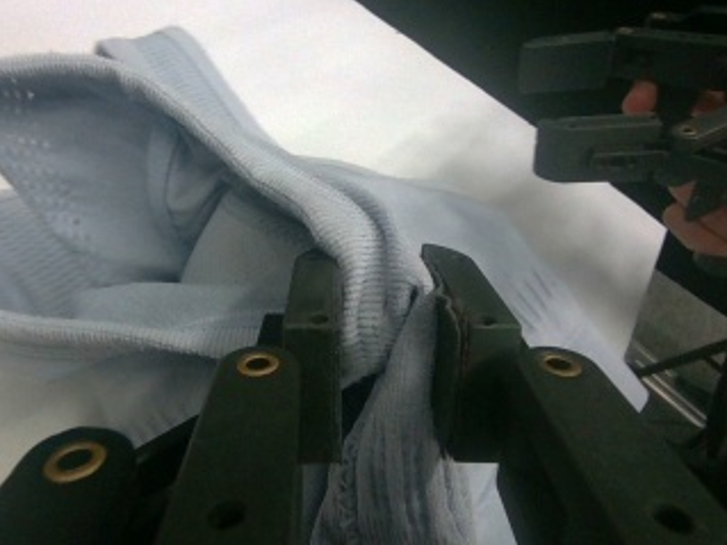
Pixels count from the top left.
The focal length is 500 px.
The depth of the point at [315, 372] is 77 mm.
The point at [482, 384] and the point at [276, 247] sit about 72 mm from each other.
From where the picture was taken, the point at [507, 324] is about 79 mm away.
